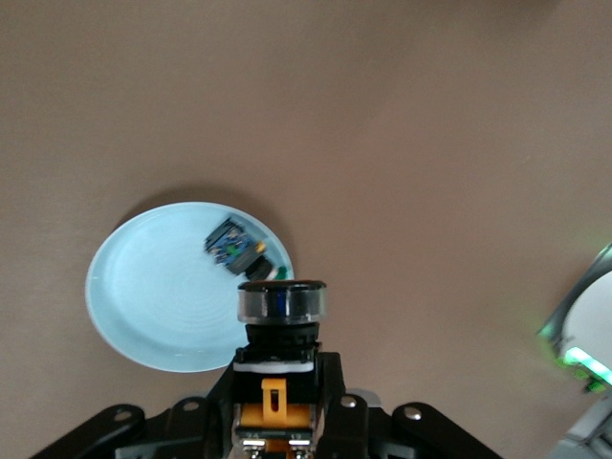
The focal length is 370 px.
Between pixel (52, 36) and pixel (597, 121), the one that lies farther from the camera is pixel (597, 121).
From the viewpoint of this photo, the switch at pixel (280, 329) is 14cm away.
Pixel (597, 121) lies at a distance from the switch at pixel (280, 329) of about 46cm.
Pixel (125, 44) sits 28cm from the camera.
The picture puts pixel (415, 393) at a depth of 51cm.
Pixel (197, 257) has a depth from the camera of 35cm.
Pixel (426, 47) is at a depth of 33cm.
